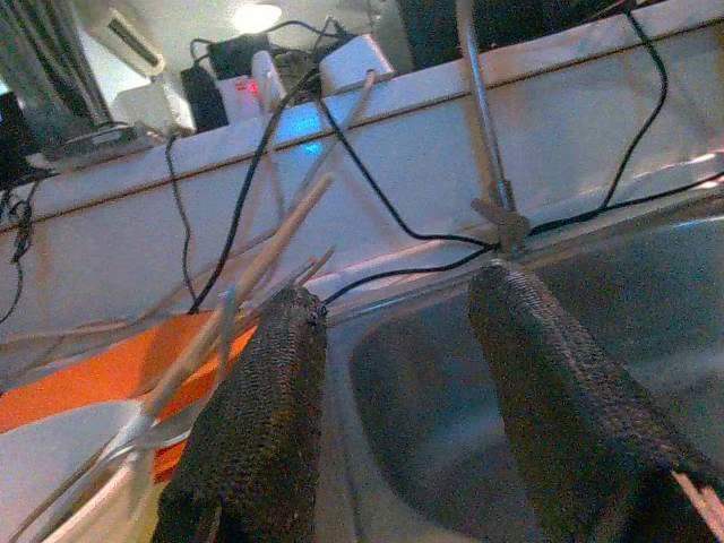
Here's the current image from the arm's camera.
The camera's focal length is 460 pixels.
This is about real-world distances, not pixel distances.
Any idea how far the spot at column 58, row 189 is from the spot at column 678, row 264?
669 mm.
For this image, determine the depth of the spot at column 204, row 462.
60 mm.
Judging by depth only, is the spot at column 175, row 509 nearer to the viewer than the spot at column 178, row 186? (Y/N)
Y.
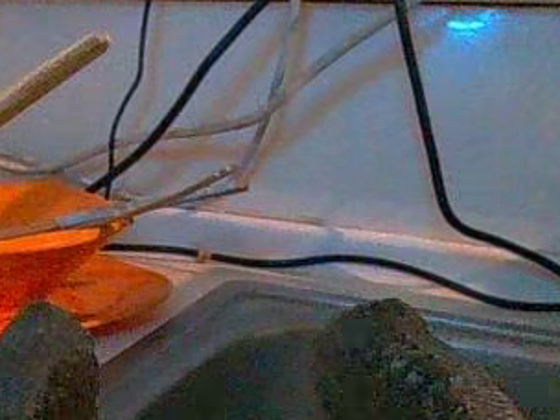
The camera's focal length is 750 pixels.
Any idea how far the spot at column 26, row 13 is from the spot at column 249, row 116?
228 mm.
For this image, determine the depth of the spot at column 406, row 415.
82 mm.
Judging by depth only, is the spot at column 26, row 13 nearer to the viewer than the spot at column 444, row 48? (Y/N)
N.
